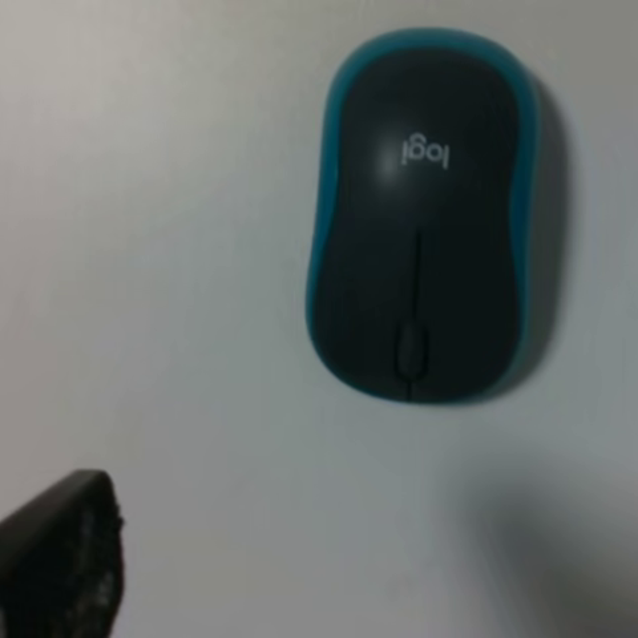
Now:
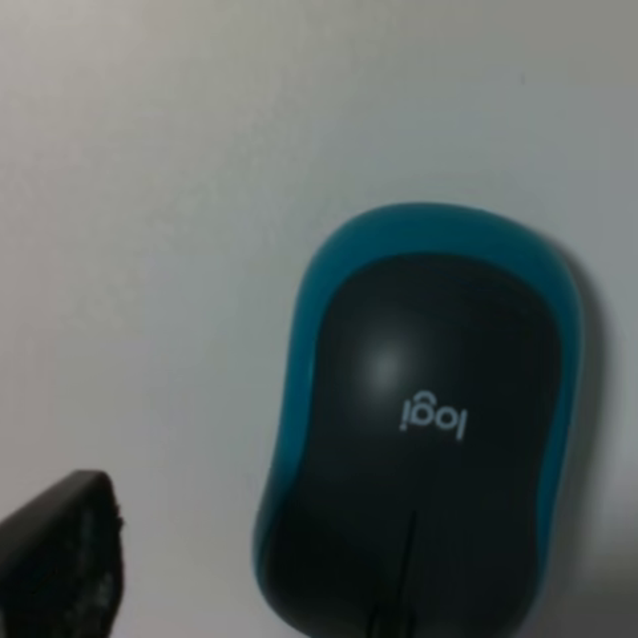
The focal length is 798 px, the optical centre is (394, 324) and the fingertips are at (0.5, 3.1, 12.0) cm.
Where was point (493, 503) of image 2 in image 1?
[475, 218]
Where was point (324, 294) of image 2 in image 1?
[342, 89]
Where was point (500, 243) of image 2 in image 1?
[468, 41]
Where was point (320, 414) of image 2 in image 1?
[345, 169]
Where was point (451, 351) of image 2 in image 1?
[434, 104]
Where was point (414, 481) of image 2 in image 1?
[415, 205]
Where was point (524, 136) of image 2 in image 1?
out of view
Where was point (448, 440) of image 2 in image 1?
[437, 170]
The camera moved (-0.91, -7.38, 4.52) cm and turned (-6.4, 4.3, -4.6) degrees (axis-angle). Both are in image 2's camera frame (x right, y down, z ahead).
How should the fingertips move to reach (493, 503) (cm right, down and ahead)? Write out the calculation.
Match in image 1: (475, 218)
Lens distortion: small
Corrected for the turn = (475, 218) rotated by (6.4, -4.3, 4.6) degrees = (428, 131)
Shift in y = 131 - 503 = -372 px
Pixels from centre = 131 - 324 = -193 px
Depth = (focal length * move down - pixels from centre * move ahead) / shift = (798 * (-7.38) - (-193) * 4.52) / (-372) = (-5889.24 - (-872.36)) / (-372) = -5016.88 / (-372) = 13.5 cm
Right of the camera = (x - centre x) * depth / focal length = (493 - 394) * 13.5 / 798 = 1.7 cm
Down from the camera = (y - centre y) * depth / focal length = (503 - 324) * 13.5 / 798 = 3.0 cm
From the fingertips = (right, down, depth) - fingertips = (1.7, 3.0, 13.5) - (0.5, 3.1, 12.0) = (1.2, -0.1, 1.5) cm
If I closed now, would that point be between the fingertips? maybe
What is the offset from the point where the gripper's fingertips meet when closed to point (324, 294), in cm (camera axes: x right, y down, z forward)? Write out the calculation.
Match in image 1: (342, 89)
Lens distortion: small
Corrected for the turn = (342, 89) rotated by (6.4, -4.3, 4.6) degrees = (302, -20)
Shift in y = -20 - 294 = -314 px
Pixels from centre = -20 - 324 = -344 px
Depth = (focal length * move down - pixels from centre * move ahead) / shift = (798 * (-7.38) - (-344) * 4.52) / (-314) = (-5889.24 - (-1554.88)) / (-314) = -4334.36 / (-314) = 13.8 cm
Right of the camera = (x - centre x) * depth / focal length = (324 - 394) * 13.8 / 798 = -1.2 cm
Down from the camera = (y - centre y) * depth / focal length = (294 - 324) * 13.8 / 798 = -0.5 cm
From the fingertips = (right, down, depth) - fingertips = (-1.2, -0.5, 13.8) - (0.5, 3.1, 12.0) = (-1.7, -3.6, 1.8) cm
If I closed now, would that point be between the fingertips? no
